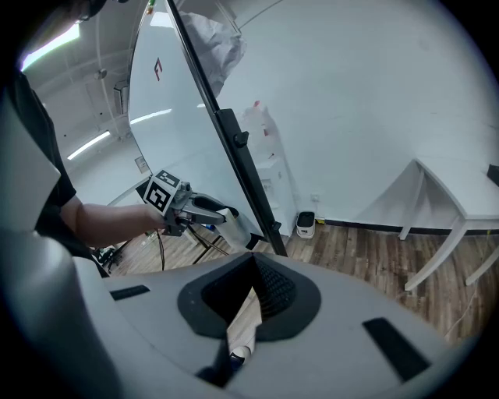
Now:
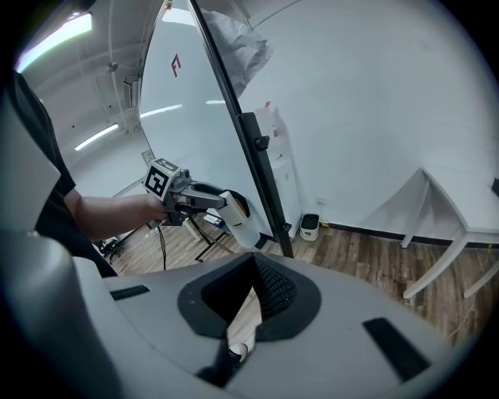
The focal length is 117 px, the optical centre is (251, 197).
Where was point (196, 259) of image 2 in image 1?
[194, 263]
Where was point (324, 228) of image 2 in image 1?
[321, 225]
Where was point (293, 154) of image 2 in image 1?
[285, 152]
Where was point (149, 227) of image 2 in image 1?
[146, 235]
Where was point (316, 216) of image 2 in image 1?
[312, 213]
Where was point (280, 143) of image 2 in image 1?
[271, 141]
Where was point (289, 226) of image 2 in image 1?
[278, 225]
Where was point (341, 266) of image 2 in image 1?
[339, 261]
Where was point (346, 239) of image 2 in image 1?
[343, 235]
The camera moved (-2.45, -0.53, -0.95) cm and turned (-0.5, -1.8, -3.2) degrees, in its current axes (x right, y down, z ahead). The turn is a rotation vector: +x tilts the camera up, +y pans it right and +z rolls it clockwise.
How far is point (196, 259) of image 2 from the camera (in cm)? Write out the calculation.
In image 1: (194, 263)
Lens distortion: too large to triangulate
Depth by eye: about 141.2 cm
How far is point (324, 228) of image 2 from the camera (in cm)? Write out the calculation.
In image 1: (321, 225)
Lens distortion: too large to triangulate
Depth by eye: about 120.1 cm
